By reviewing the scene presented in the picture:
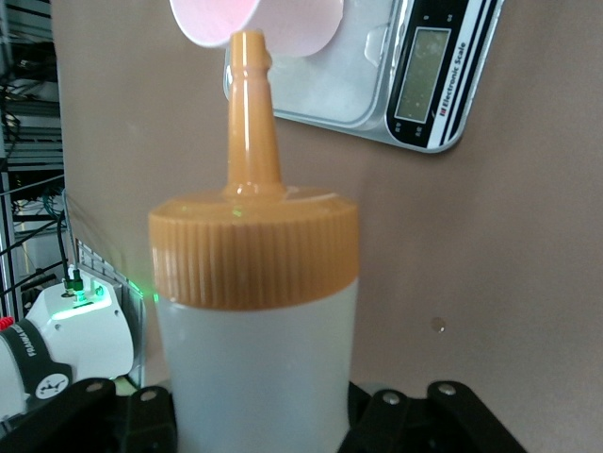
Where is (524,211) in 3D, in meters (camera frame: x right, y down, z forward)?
(0.137, -0.010, 0.225)

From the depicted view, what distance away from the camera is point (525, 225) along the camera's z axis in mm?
226

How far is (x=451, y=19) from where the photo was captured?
8.35 inches

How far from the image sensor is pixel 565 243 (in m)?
0.214

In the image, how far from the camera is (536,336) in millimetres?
232

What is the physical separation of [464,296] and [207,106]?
305mm

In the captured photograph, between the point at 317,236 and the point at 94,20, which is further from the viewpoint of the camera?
the point at 94,20

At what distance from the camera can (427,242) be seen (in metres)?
0.266

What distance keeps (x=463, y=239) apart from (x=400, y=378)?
130 mm

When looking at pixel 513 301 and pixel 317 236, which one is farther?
pixel 513 301

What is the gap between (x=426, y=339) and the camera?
0.914ft

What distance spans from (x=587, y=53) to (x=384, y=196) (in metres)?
0.142

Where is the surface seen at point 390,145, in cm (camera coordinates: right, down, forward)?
(6.4, -6.1, 27.0)

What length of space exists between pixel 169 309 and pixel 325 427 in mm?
50

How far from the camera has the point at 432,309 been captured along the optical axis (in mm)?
271

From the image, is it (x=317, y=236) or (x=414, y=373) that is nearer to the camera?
(x=317, y=236)

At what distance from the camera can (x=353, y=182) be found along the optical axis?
0.294 meters

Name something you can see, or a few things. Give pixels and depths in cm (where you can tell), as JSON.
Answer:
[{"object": "small kitchen scale", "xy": [415, 75], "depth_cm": 23.0}, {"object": "whitish squeeze bottle", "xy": [254, 340], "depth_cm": 7.4}, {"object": "pink cup", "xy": [259, 24]}]
